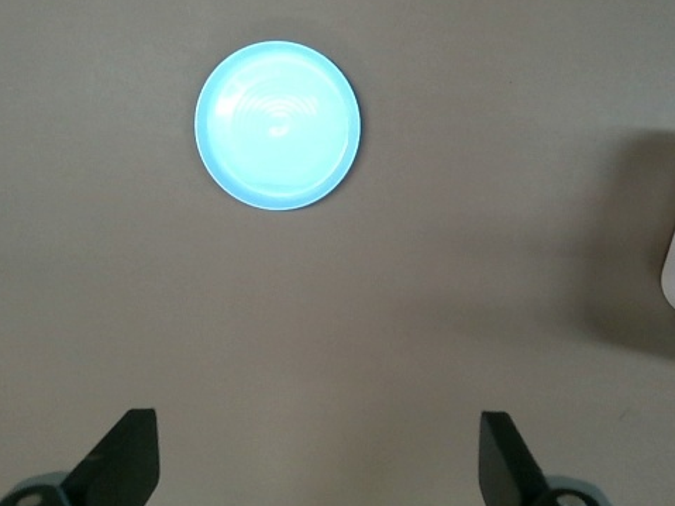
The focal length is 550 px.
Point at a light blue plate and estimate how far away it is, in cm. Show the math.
Position in the image: (278, 116)
Edge pixels: (277, 41), (277, 209)
Size in the image = 209 - 41 = 168 px
Actual size: about 18.5 cm
Depth = focal length * actual size / size in the image = 550 * 18.5 / 168 = 60.6 cm
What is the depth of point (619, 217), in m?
0.629
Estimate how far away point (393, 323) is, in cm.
65.5
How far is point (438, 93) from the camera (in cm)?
61.5
